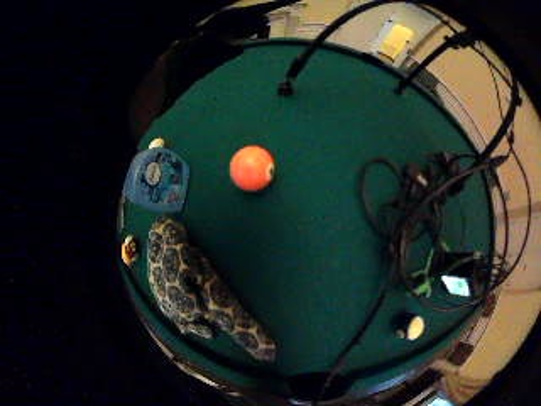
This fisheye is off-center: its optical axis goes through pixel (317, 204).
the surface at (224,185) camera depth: 175 millimeters
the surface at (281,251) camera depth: 172 millimeters
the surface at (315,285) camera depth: 169 millimeters
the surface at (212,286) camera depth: 109 millimeters
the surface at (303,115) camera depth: 225 millimeters
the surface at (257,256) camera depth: 164 millimeters
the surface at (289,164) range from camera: 200 millimeters
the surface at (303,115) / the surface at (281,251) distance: 235 millimeters
